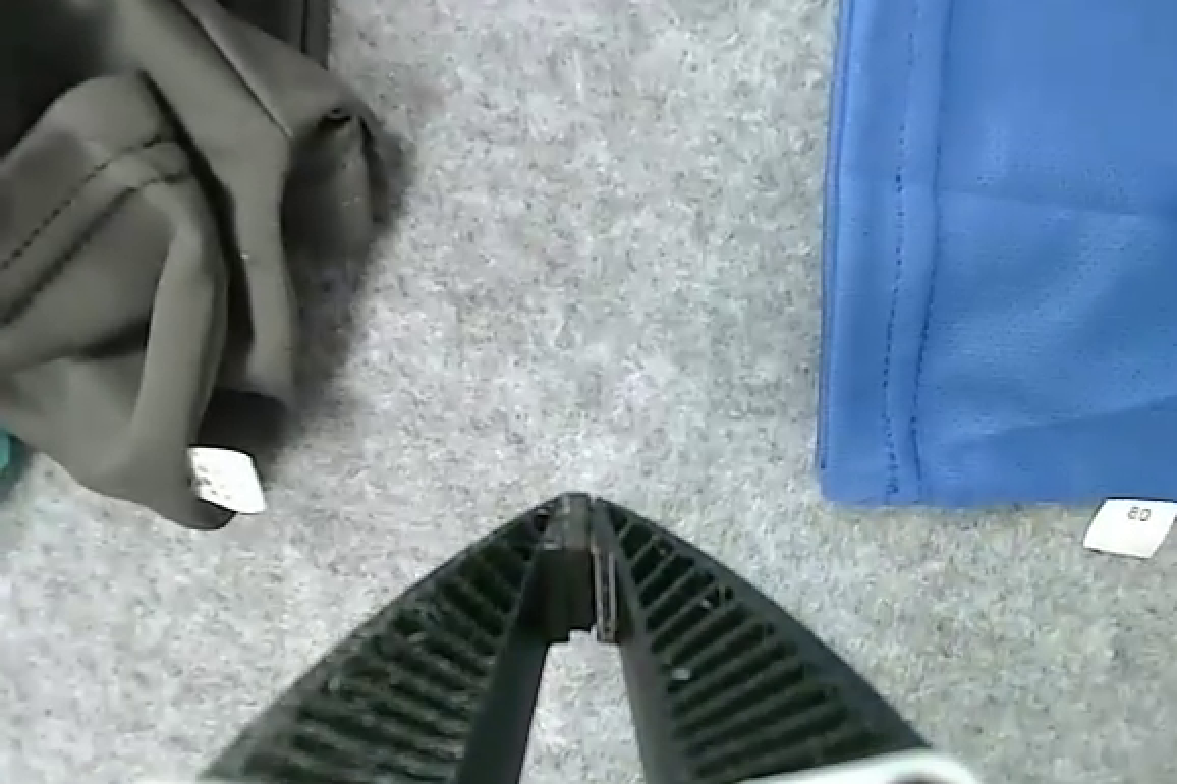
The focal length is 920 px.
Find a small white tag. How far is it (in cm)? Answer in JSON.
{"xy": [1129, 528], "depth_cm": 18.7}
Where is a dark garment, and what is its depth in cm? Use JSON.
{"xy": [178, 147], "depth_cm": 16.0}
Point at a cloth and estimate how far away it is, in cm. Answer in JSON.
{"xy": [1066, 229], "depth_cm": 17.1}
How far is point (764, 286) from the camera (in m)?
0.185
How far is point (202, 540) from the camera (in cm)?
20.5
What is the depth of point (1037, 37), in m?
0.173
